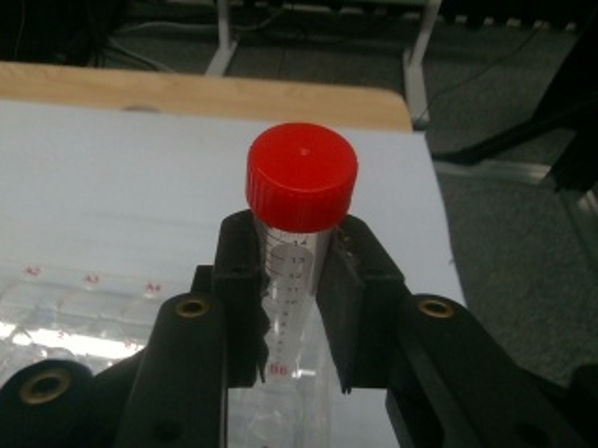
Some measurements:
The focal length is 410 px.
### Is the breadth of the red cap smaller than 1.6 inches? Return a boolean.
true

